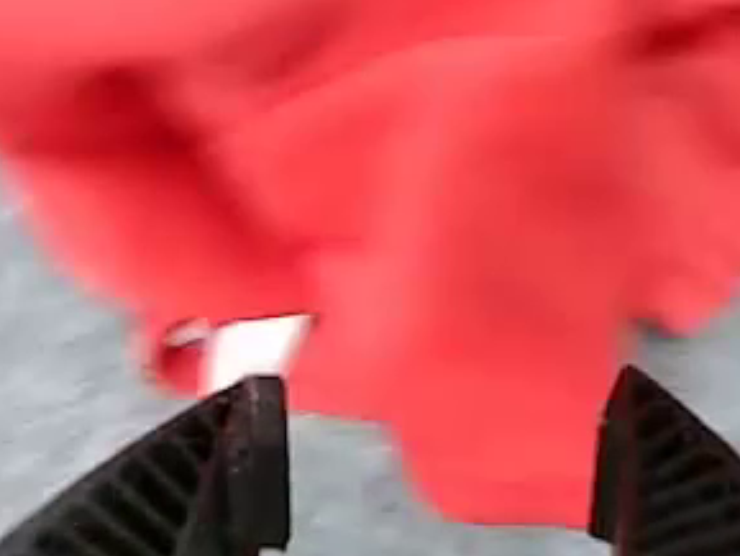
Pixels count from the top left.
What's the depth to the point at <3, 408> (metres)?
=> About 0.230 metres from the camera.
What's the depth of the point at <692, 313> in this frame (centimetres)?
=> 21.4 centimetres or so.
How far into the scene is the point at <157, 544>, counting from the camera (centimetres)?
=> The depth is 10.6 centimetres.
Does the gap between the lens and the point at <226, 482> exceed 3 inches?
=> yes
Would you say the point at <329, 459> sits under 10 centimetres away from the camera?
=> no
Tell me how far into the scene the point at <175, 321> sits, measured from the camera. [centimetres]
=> Close to 20.2 centimetres.
